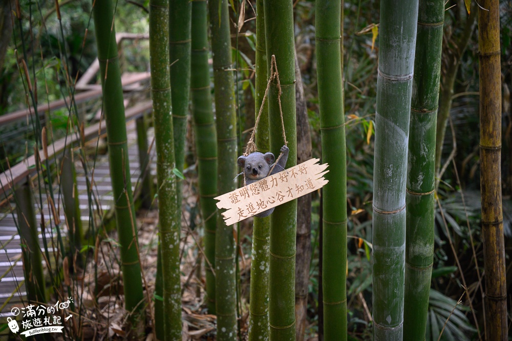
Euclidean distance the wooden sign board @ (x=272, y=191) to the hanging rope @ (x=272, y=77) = 0.32 m
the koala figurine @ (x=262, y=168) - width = 0.13 m
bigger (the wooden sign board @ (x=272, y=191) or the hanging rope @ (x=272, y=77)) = the wooden sign board
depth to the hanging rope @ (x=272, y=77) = 1.63 m
